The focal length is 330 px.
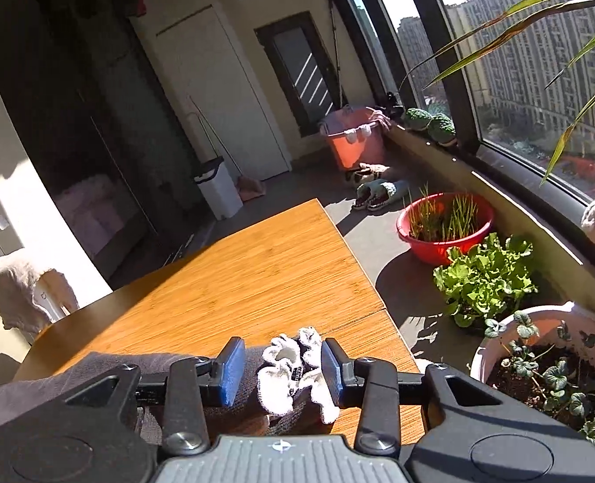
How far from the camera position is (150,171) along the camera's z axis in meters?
1.754

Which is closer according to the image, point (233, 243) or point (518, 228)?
point (233, 243)

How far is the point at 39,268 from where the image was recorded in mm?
515

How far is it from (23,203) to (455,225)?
1413 millimetres

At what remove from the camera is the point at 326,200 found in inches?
71.83

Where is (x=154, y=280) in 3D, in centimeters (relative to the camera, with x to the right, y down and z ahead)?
(-21.6, 5.6, 46.1)

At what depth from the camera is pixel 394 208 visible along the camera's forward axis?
1.454 meters

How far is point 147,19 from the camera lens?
1.971 metres

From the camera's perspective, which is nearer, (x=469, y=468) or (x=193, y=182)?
(x=469, y=468)

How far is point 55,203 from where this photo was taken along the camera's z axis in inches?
60.38

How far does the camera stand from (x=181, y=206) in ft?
7.078

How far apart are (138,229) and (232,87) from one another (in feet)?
4.317

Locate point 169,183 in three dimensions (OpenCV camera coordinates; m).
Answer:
(-0.863, -0.407, 2.089)

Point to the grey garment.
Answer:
(100,368)

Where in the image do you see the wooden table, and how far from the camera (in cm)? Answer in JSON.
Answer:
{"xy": [261, 276], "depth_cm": 35.3}

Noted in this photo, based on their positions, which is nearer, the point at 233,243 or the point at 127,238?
the point at 233,243

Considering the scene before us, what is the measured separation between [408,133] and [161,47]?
1.956 metres

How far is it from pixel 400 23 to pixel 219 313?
5.777 feet

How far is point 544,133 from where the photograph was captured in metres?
0.744
